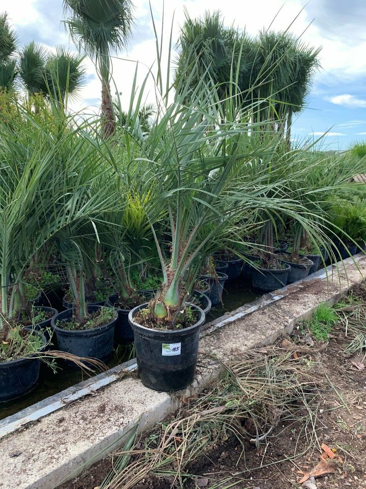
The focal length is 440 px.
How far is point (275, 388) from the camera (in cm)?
208.9
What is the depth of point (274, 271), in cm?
301.1
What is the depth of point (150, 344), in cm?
203.1
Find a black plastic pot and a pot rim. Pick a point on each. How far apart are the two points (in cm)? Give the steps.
Black plastic pot: at (166, 353), depth ≈ 201.5 cm
Pot rim: at (164, 331), depth ≈ 199.5 cm
Gap in the image plane ≈ 10.4 cm
Depth gap = 201.5 - 199.5 = 2.0 cm
Total distance = √(gap in the image plane² + depth gap²) = √(10.4² + 2.0²) = 10.6 cm
